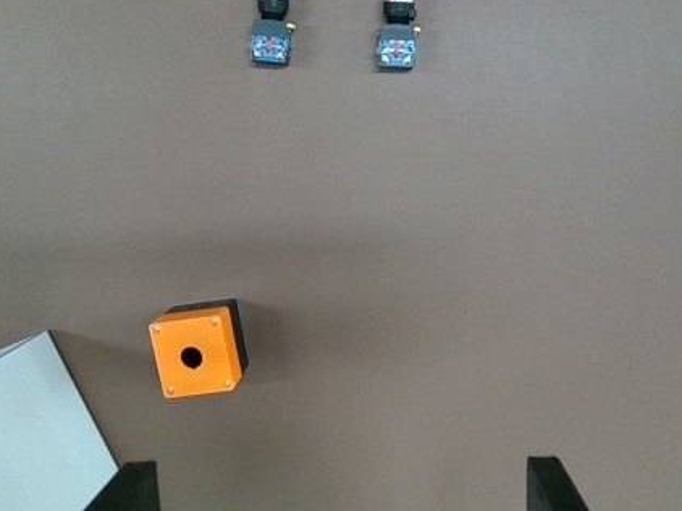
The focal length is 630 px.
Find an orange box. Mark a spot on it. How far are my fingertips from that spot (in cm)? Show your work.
Where the fingertips would meet: pixel (343, 469), depth ≈ 16.4 cm
Orange box: pixel (196, 340), depth ≈ 60.8 cm
Ahead = object depth − fingertip depth = 60.8 − 16.4 = 44.4 cm
Right of the fingertips ≈ -17.3 cm
Down from the fingertips ≈ 3.6 cm
Distance = √(ahead² + right² + down²) = √(44.4² + (-17.3)² + 3.6²) = 47.8 cm
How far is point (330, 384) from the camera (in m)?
0.679
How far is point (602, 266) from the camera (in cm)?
64.6
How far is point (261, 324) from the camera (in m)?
0.669
